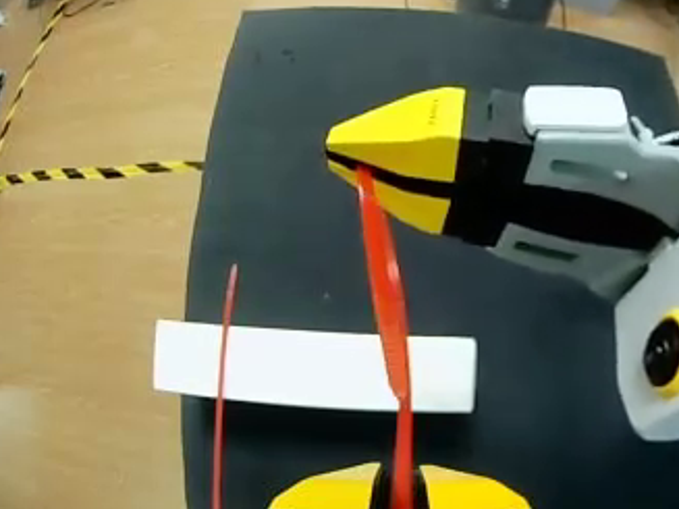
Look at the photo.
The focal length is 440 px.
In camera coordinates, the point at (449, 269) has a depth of 47.3 centimeters.
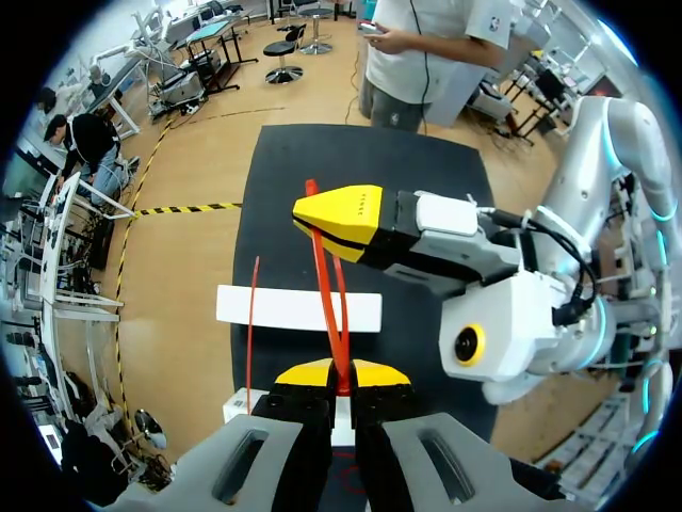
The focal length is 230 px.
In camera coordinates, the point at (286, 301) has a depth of 34.8 centimeters.
